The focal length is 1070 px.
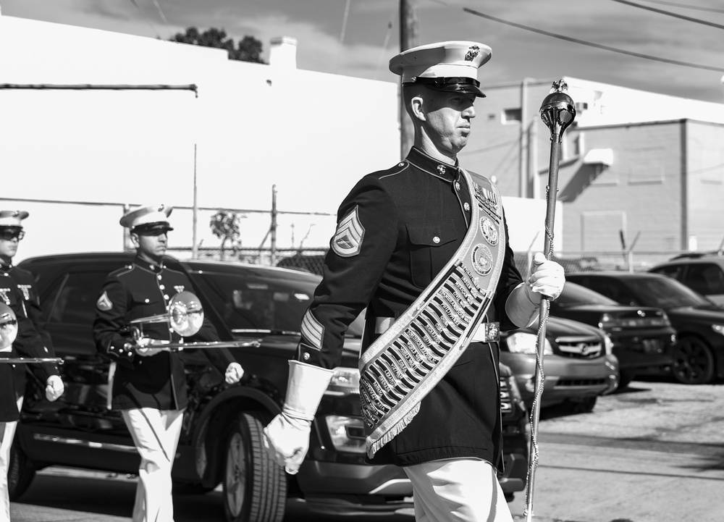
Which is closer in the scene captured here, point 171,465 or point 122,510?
point 171,465

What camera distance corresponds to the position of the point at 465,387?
131 inches

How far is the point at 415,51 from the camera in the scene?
3.40 metres

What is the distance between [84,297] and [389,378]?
480 cm

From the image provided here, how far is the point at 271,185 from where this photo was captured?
1197 inches

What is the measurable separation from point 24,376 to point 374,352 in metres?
3.53

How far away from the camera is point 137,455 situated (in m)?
6.85

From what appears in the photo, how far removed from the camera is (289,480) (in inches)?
245

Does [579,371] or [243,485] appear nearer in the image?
[243,485]

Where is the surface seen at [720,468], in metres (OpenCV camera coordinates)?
(2.80, 1.62, 8.37)

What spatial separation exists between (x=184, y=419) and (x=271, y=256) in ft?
26.3

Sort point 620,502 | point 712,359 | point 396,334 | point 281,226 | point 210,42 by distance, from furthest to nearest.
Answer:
point 210,42
point 281,226
point 712,359
point 620,502
point 396,334

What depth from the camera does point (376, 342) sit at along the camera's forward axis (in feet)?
11.0

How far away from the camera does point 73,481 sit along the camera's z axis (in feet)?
28.9

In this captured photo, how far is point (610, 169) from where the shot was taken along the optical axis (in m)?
43.0

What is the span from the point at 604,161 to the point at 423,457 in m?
40.3

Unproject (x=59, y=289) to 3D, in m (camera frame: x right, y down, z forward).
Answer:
(-2.21, 0.21, 7.79)

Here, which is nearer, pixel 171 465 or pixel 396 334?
pixel 396 334

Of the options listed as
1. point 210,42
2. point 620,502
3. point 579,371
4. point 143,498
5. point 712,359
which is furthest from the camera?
point 210,42

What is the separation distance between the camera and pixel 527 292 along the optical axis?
11.0 feet

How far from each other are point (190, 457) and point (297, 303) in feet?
4.38

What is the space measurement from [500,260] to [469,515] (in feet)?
2.74

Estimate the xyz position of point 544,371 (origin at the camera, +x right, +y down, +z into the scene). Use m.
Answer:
(1.84, 1.12, 10.78)
